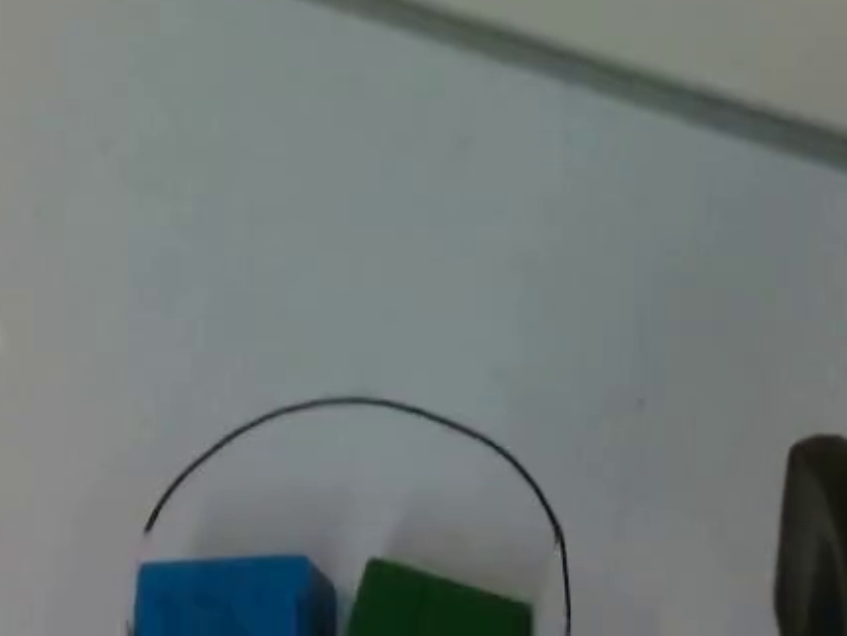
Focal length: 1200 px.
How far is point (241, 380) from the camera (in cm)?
42.9
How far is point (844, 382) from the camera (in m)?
0.405
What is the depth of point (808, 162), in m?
0.440
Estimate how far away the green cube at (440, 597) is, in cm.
33.7
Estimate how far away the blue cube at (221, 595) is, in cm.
37.2
